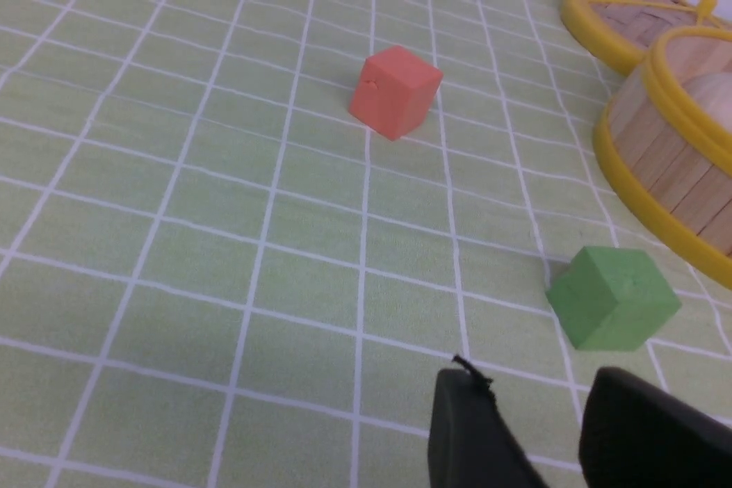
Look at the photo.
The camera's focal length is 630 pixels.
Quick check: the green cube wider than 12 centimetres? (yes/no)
no
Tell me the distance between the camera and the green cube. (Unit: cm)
around 26.9 centimetres
